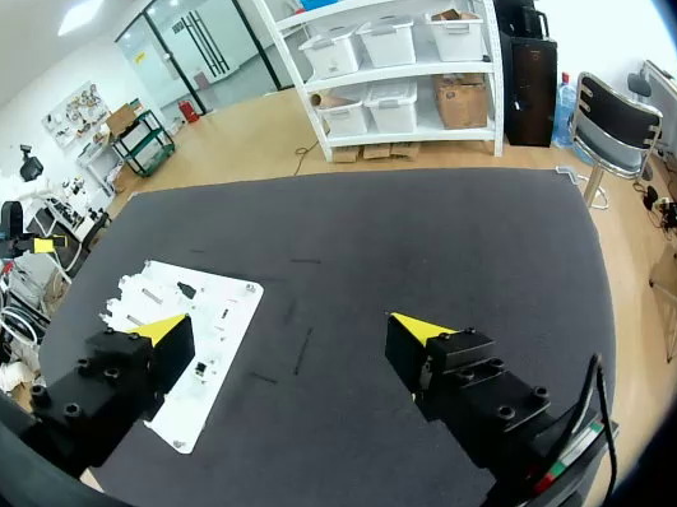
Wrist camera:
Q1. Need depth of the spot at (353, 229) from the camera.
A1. The depth is 37 cm.

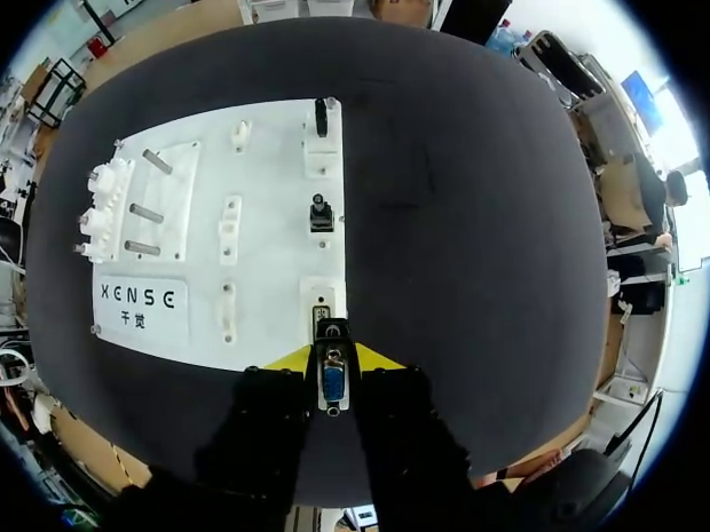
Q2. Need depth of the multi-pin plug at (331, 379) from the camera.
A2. The depth is 10 cm.

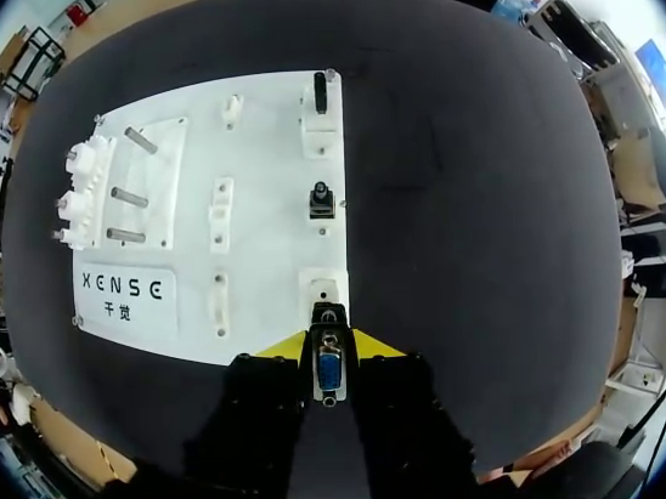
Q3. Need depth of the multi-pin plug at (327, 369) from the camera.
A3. The depth is 10 cm.

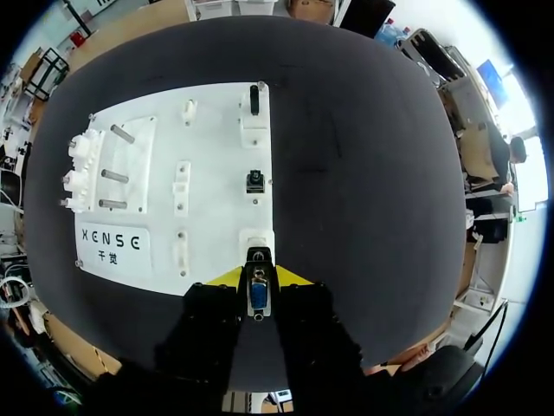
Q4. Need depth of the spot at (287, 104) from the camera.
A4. The depth is 20 cm.

